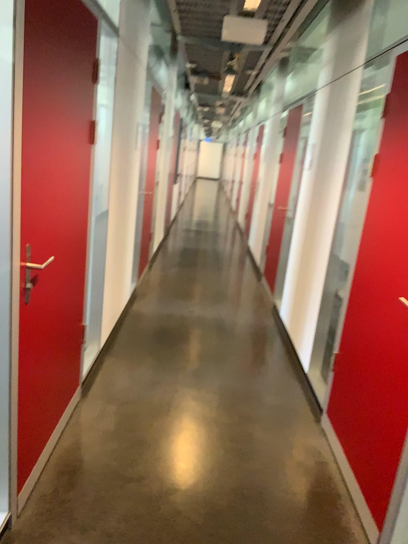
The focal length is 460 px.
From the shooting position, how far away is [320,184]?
3.58 m

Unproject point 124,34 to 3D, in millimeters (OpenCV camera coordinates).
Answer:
(-510, -1528, 2951)

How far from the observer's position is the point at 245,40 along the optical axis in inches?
123

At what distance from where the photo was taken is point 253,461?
7.92 feet

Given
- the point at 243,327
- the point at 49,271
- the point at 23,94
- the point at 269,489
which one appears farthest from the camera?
the point at 243,327

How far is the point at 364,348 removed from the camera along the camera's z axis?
232 centimetres

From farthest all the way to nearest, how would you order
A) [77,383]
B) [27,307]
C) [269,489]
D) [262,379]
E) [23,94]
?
[262,379] > [77,383] > [269,489] > [27,307] > [23,94]

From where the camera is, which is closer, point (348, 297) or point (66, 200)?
point (66, 200)

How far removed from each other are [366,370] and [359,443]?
0.35 metres

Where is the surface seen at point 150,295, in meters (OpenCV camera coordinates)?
(-0.56, 0.24, 4.85)

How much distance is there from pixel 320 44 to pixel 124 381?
3.25 meters

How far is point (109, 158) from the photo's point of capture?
2856 millimetres

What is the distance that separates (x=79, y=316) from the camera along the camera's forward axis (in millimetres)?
2482

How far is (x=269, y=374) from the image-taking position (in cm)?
340

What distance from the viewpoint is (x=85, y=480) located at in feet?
7.00

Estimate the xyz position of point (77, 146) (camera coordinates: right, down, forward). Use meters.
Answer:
(-0.57, -0.57, 2.07)

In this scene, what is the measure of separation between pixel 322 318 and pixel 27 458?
6.77ft

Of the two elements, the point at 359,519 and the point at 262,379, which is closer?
the point at 359,519

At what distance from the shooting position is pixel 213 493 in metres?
2.15

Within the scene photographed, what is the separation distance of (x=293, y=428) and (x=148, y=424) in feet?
2.80

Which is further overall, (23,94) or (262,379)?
(262,379)

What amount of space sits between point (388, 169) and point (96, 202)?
1.53m

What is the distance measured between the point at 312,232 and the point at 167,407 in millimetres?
1785
